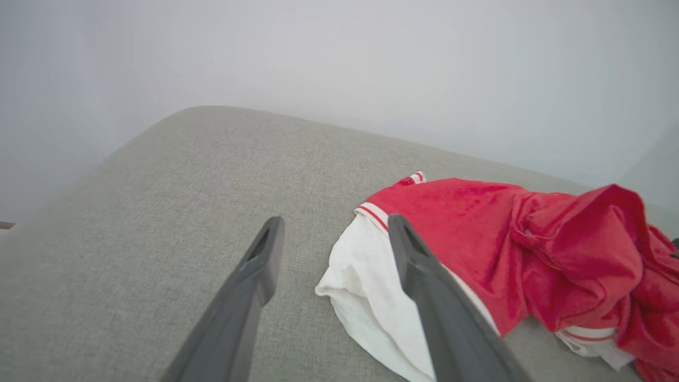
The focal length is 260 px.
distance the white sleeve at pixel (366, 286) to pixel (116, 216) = 24.0 cm
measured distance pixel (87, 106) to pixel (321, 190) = 73.7 cm
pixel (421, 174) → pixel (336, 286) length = 18.5 cm
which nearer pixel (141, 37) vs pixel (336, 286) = Pixel (336, 286)
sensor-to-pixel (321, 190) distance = 30.0 cm
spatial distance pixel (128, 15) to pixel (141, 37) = 4.5 cm
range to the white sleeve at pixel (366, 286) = 20.3 cm
